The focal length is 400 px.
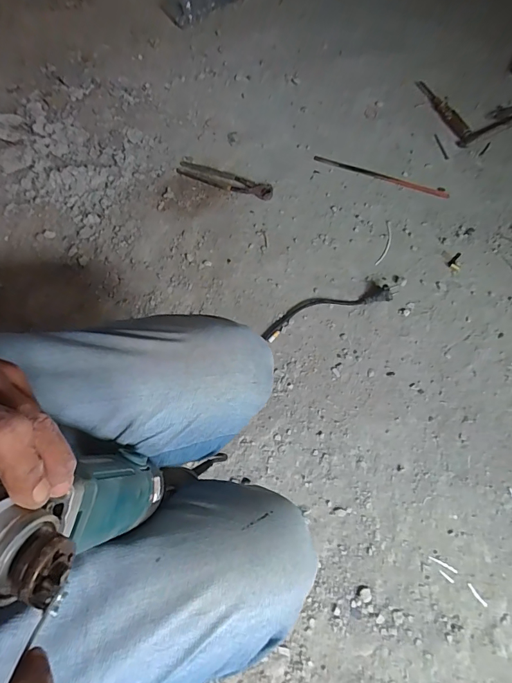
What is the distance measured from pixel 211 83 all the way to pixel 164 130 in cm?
18.3

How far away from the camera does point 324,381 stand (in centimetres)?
74.1

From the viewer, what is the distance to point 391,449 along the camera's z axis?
0.695m

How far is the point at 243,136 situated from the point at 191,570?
2.926ft

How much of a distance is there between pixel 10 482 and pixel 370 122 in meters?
1.046

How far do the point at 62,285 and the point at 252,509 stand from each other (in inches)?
25.50

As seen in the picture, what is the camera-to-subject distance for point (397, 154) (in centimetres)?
91.9

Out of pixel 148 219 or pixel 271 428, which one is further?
pixel 148 219

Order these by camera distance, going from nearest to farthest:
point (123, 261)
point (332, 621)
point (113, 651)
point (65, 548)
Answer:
1. point (65, 548)
2. point (113, 651)
3. point (332, 621)
4. point (123, 261)

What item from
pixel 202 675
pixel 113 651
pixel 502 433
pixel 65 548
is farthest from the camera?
pixel 502 433

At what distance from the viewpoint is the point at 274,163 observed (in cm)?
91.0

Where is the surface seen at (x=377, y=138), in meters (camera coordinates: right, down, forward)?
(0.285, -0.475, 0.938)

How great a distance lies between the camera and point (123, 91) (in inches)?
37.30

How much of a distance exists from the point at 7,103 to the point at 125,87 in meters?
0.270

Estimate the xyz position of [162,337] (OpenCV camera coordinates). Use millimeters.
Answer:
(-89, -3, 383)

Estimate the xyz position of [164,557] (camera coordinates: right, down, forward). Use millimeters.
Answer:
(-74, 175, 324)

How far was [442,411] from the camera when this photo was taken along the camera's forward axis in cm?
71.3

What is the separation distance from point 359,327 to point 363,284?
3.63 inches

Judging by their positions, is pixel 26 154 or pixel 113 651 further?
pixel 26 154

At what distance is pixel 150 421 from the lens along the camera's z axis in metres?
0.359

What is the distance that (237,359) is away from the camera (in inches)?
14.71

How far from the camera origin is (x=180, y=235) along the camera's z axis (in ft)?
2.834

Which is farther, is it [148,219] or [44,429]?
[148,219]
